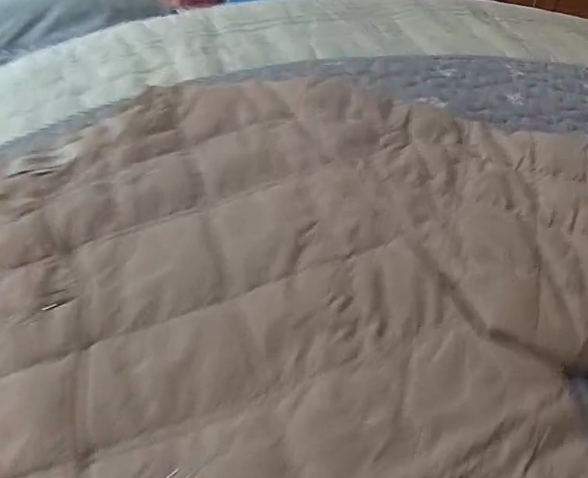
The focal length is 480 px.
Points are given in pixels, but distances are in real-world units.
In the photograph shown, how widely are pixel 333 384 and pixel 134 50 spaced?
0.405 m

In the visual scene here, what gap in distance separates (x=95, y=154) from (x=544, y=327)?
11.47 inches

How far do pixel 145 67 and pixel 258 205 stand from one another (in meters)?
0.243

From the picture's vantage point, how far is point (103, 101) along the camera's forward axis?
378 millimetres

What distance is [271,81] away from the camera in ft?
1.160

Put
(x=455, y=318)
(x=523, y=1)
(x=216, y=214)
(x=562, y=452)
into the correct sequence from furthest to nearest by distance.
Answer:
(x=523, y=1)
(x=216, y=214)
(x=455, y=318)
(x=562, y=452)

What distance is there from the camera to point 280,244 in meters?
0.247

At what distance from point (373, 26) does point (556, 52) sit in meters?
0.228

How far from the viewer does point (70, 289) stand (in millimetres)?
230

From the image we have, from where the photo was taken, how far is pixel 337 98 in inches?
13.21

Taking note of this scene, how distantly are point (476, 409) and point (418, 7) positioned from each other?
513 mm

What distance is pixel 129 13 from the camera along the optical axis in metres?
0.706

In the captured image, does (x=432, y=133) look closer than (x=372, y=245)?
No

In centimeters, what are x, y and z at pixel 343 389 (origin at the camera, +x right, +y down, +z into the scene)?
(2.1, 6.3, 19.4)

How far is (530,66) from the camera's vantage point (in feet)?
1.465

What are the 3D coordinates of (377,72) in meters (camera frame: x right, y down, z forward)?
(0.070, -0.150, 0.400)

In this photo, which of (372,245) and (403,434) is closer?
(403,434)

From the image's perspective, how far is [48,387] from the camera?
193 mm

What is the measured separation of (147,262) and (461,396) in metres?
0.167

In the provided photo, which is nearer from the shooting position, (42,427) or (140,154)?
(42,427)

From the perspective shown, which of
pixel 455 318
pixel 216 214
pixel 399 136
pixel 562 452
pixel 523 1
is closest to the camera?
pixel 562 452

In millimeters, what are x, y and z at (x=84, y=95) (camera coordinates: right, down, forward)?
(-186, -138, 389)

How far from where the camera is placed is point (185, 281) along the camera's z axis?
0.760 feet
